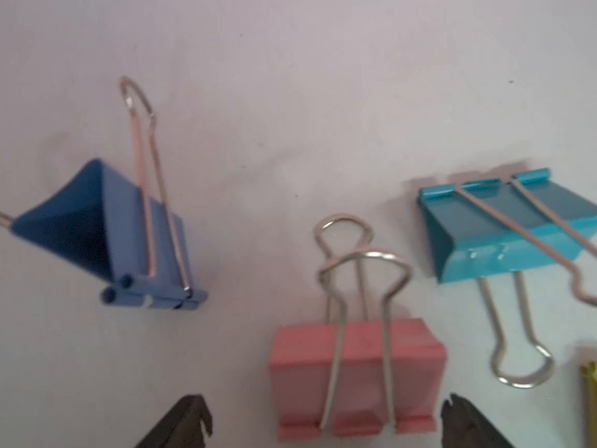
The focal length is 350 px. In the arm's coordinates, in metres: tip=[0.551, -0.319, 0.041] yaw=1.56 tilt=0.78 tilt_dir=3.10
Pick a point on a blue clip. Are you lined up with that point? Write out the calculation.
Blue clip: at (96, 225)
Where the gripper would land, going straight down: (320, 412)
Offset right in the picture ≈ -0.055 m
Offset up in the picture ≈ 0.043 m
Picture right, in the arm's axes = (cos(yaw), sin(yaw)) = (cos(1.56), sin(1.56)) = (0.011, 1.000)
Picture up, in the arm's axes = (-sin(yaw), cos(yaw)) = (-1.000, 0.011)
Move = offset right × picture right + offset up × picture up = -0.055 × (0.011, 1.000) + 0.043 × (-1.000, 0.011) = (-0.044, -0.055) m
New position = tip + move = (0.551, -0.319) + (-0.044, -0.055) = (0.507, -0.374) m
Length of the move = √((-0.044)² + (-0.055)²) = 0.070 m
Lined up (within 0.02 m)? 0.070 ≥ 0.02, so no
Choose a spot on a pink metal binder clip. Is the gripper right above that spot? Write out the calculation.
Pink metal binder clip: at (355, 376)
Where the gripper would land, going straight down: (320, 412)
Offset right in the picture ≈ 0.010 m
Offset up in the picture ≈ 0.009 m
Picture right, in the arm's axes = (cos(yaw), sin(yaw)) = (cos(1.56), sin(1.56)) = (0.011, 1.000)
Picture up, in the arm's axes = (-sin(yaw), cos(yaw)) = (-1.000, 0.011)
Move = offset right × picture right + offset up × picture up = 0.010 × (0.011, 1.000) + 0.009 × (-1.000, 0.011) = (-0.009, 0.010) m
New position = tip + move = (0.551, -0.319) + (-0.009, 0.010) = (0.542, -0.309) m
Length of the move = √((-0.009)² + 0.010²) = 0.013 m
Lined up (within 0.02 m)? 0.013 < 0.02, so yes
